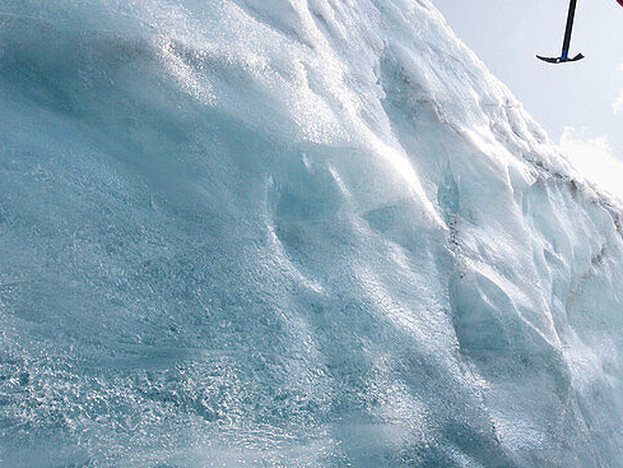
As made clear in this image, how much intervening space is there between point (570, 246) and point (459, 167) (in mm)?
1147

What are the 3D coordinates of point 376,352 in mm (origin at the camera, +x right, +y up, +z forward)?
(228, -382, 1965)

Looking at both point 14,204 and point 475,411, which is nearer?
point 14,204

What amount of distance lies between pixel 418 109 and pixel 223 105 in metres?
1.48

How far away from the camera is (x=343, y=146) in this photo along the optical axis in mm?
2174

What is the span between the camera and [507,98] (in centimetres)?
488

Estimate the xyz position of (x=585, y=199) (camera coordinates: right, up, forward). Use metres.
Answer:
(2.14, 0.27, 4.30)

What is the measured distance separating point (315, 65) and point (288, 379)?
132 centimetres

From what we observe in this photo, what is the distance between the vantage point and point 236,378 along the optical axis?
66.3 inches

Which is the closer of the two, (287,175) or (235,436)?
(235,436)

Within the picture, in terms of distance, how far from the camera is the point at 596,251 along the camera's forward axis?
155 inches

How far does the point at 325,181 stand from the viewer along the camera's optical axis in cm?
210

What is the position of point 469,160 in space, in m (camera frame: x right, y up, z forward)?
(0.87, 0.40, 3.07)

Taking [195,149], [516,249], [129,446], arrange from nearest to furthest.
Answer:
[129,446] < [195,149] < [516,249]

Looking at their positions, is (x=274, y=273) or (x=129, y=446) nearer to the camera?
(x=129, y=446)

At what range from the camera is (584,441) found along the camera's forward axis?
2636mm

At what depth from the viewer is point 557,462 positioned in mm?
2380

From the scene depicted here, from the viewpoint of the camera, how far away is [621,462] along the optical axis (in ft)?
9.44

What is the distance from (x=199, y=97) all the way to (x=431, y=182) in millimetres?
1316

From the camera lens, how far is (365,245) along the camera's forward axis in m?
2.15

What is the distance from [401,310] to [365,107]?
1.02 m

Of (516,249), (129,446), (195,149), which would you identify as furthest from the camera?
(516,249)

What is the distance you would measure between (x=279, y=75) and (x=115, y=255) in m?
0.93
